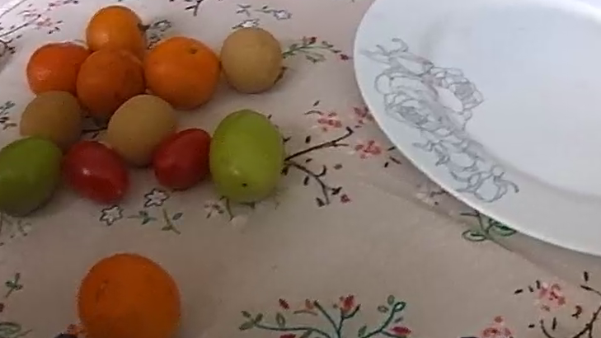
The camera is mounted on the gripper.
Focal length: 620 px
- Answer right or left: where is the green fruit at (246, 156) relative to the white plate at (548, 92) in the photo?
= left
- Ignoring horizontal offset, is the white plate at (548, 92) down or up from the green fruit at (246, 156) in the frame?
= up
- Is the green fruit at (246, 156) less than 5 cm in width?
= Yes.
